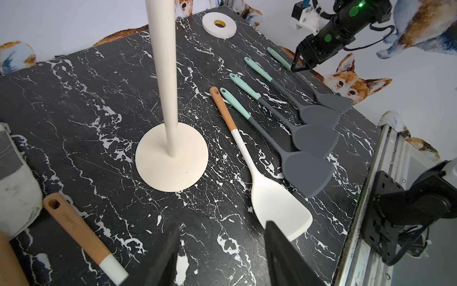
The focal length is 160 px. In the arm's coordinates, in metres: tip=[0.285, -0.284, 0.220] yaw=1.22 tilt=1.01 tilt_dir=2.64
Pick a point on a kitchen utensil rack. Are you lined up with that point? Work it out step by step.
Kitchen utensil rack: pixel (170, 163)
Spot straight below the gripper: (194, 235)
Gap right in the picture: about -0.056 m
Gap up in the picture: about 0.112 m
Picture right, in the arm's axes = (cos(yaw), sin(yaw)) = (cos(1.22), sin(1.22)) = (0.344, 0.939)
Picture up, in the arm's axes = (-sin(yaw), cos(yaw)) = (-0.939, 0.344)
Move = gap right * picture right + gap up * picture up = -0.056 * (0.344, 0.939) + 0.112 * (-0.939, 0.344) = (-0.124, -0.014) m
Goal = tip + move = (0.285, -0.284) + (-0.124, -0.014) = (0.161, -0.298) m
Length of the move = sqrt((-0.124)^2 + (-0.014)^2) = 0.125 m
Lined up (within 0.02 m)? 0.125 >= 0.02, so no
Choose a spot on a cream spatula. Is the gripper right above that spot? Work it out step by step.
Cream spatula: pixel (279, 202)
Spot straight below the gripper: (194, 235)
Gap right in the picture: about 0.153 m
Gap up in the picture: about 0.051 m
Picture right, in the arm's axes = (cos(yaw), sin(yaw)) = (cos(1.22), sin(1.22)) = (0.344, 0.939)
Picture up, in the arm's axes = (-sin(yaw), cos(yaw)) = (-0.939, 0.344)
Move = gap right * picture right + gap up * picture up = 0.153 * (0.344, 0.939) + 0.051 * (-0.939, 0.344) = (0.005, 0.161) m
Goal = tip + move = (0.285, -0.284) + (0.005, 0.161) = (0.290, -0.123) m
Length of the move = sqrt(0.005^2 + 0.161^2) = 0.161 m
Lined up (within 0.02 m)? 0.161 >= 0.02, so no
